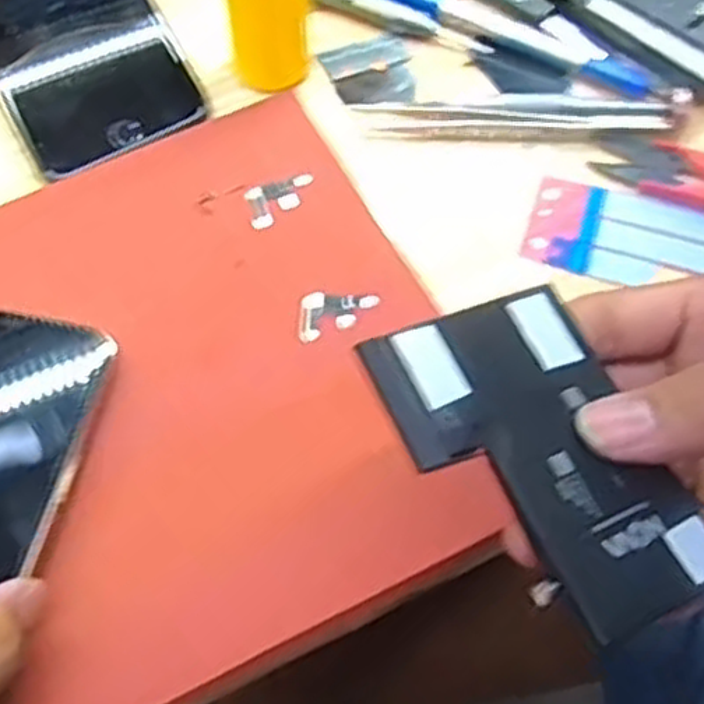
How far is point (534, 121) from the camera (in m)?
0.39
